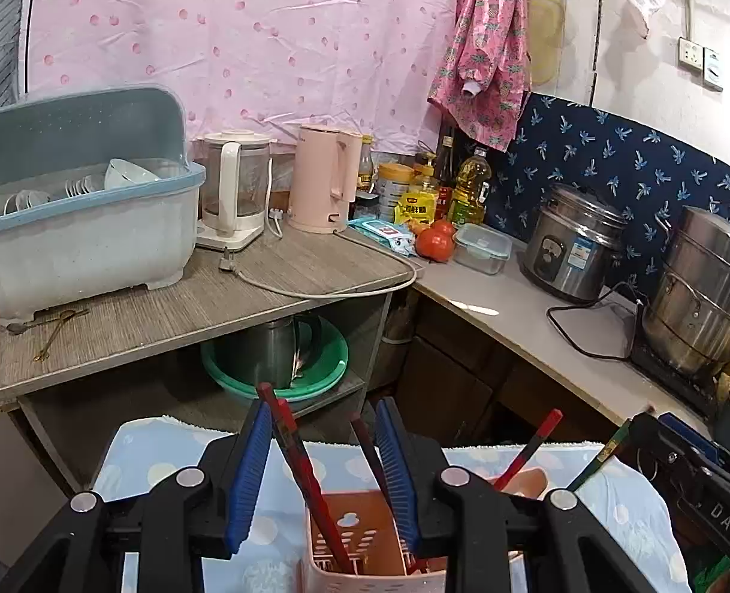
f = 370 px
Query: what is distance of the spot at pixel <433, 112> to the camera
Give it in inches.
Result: 43.5 in.
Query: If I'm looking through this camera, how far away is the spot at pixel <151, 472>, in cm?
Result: 31.1 cm.
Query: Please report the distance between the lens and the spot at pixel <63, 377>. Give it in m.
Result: 0.334 m.
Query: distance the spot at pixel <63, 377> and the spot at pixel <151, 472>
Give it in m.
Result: 0.172 m.
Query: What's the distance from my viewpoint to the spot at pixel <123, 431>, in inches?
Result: 13.5 in.
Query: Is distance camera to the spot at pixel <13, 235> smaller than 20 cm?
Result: No.
